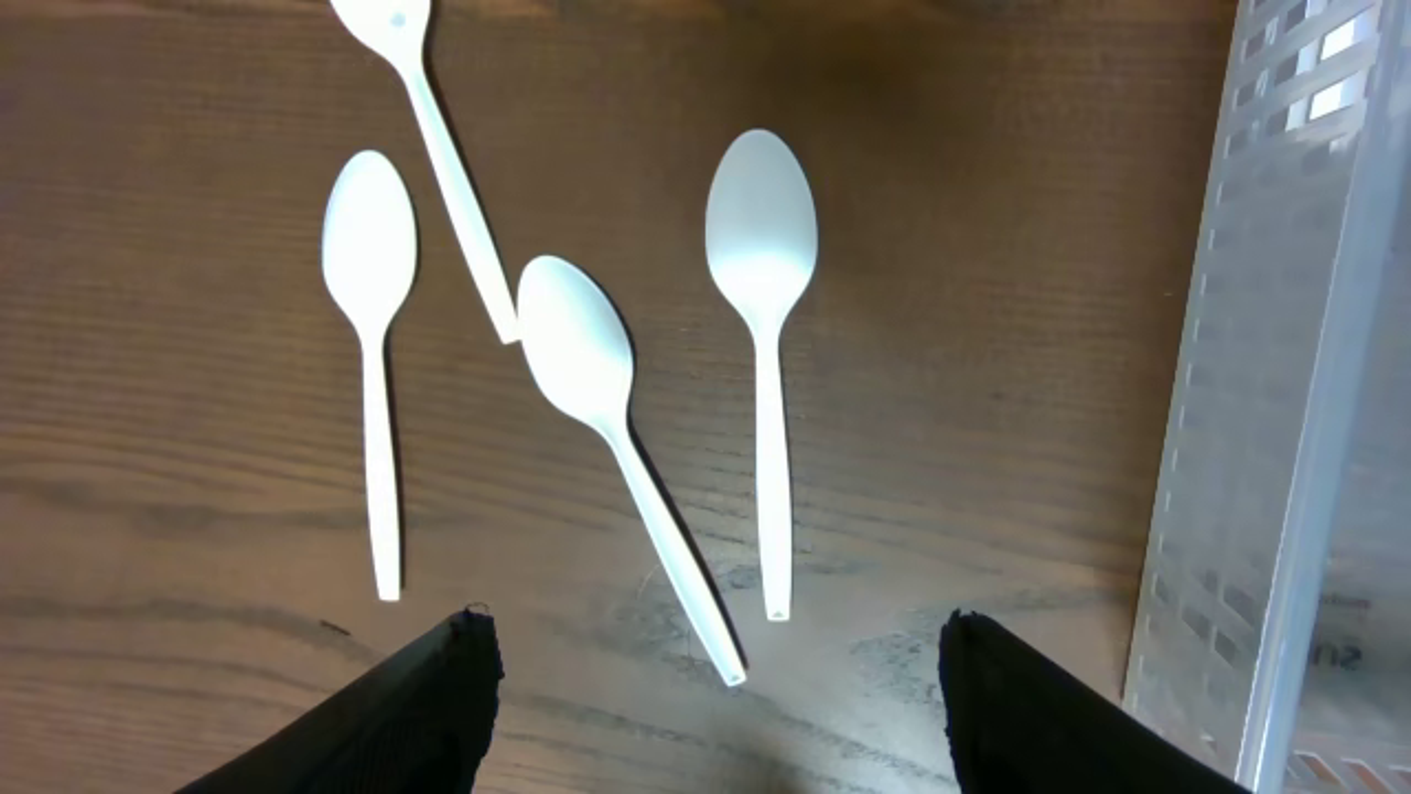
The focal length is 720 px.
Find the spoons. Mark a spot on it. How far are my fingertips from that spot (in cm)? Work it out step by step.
Where the fingertips would meet: at (703, 652), depth ≈ 9.5 cm
Spoons: at (759, 331), depth ≈ 24.6 cm
Forward = object depth − fingertip depth = 24.6 − 9.5 = 15.1 cm
Right of the fingertips ≈ 1.8 cm
Down from the fingertips ≈ -5.7 cm
Total distance = √(forward² + right² + down²) = √(15.1² + 1.8² + (-5.7)²) = 16.2 cm
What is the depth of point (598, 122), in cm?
24.6
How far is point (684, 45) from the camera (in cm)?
23.9
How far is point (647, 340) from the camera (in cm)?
25.3
